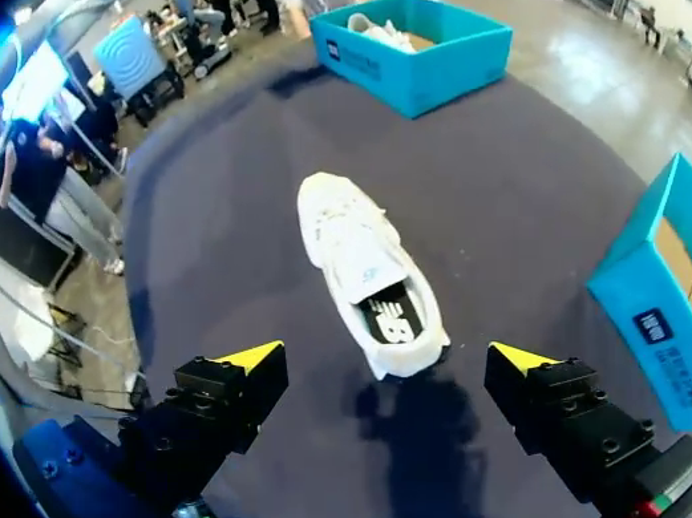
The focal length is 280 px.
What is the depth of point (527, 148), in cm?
43.8
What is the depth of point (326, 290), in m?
0.352
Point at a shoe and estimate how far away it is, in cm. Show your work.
Location: (385, 271)
Opposite edges: (330, 294), (404, 251)
Span in pixels = sqrt((404 - 330)^2 + (294 - 251)^2) = 86 px
Actual span: about 8.4 cm
Distance = focal length * actual span / span in pixels = 280 * 8.4 / 86 = 27.3 cm
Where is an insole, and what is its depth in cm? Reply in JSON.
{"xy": [388, 311], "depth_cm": 29.5}
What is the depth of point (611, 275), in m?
0.272
